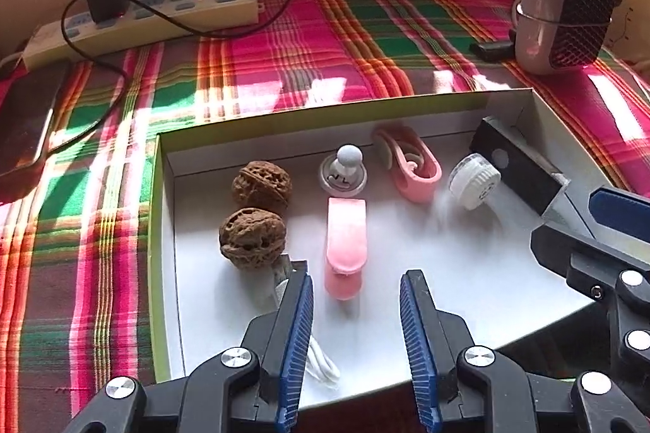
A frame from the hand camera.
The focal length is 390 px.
The actual length of the pink clip near [346, 214] is close to 4.7 centimetres.
To grasp the pink clip near [346, 214], the gripper must open about 1.7 centimetres.
In this image, the depth of the plaid cloth near [44, 317] is roughly 14.6 centimetres.
The pink clip near [346, 214] and the plaid cloth near [44, 317] sit about 17.1 centimetres from each other.
